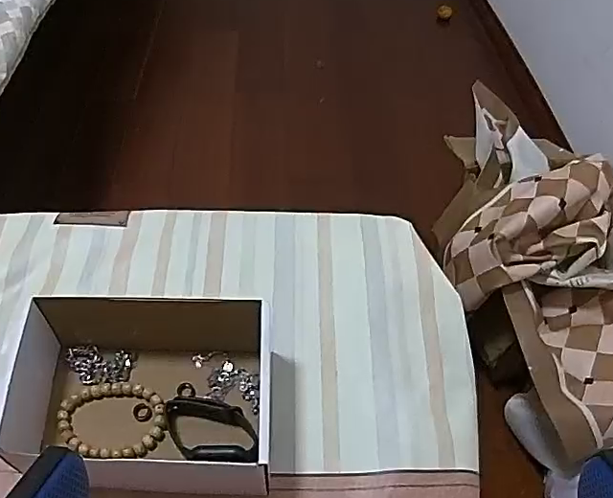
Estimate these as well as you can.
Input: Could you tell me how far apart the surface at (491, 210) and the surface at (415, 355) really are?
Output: 45.2cm or so.
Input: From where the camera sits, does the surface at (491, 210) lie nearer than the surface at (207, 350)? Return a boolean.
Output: false
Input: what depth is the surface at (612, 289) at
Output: That's 74.6cm.
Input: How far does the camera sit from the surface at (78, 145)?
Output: About 124.1cm.
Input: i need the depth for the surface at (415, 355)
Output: 44.6cm or so.
